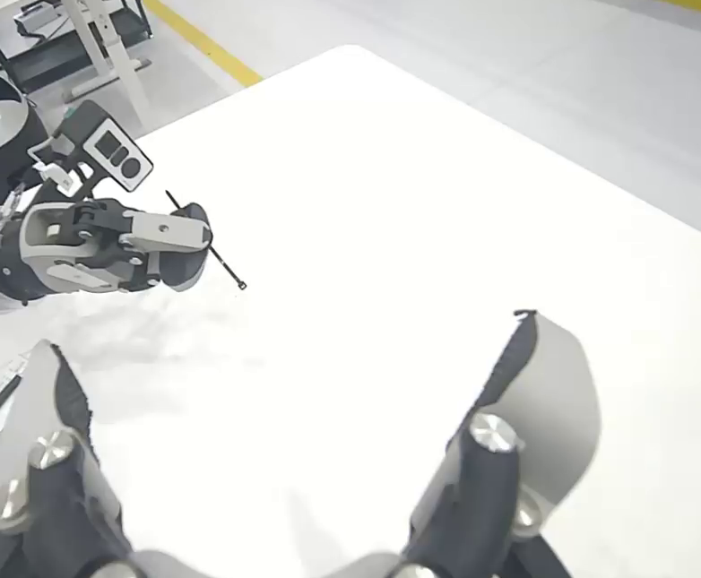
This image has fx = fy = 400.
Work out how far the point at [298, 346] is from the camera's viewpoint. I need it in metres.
0.374m
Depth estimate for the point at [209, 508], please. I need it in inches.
11.6in
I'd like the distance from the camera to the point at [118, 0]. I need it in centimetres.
190.2cm
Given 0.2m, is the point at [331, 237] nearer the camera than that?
No
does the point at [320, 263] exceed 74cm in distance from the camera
No
